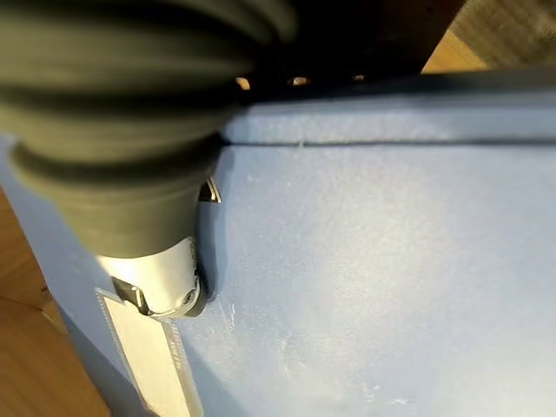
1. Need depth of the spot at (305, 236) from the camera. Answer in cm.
8.1 cm.
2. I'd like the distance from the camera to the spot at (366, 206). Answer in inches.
2.8 in.
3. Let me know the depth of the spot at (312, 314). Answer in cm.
9.2 cm.
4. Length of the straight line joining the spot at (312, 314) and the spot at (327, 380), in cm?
2.9 cm.
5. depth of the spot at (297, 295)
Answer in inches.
3.6 in.
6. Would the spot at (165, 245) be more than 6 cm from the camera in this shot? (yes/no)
Yes.
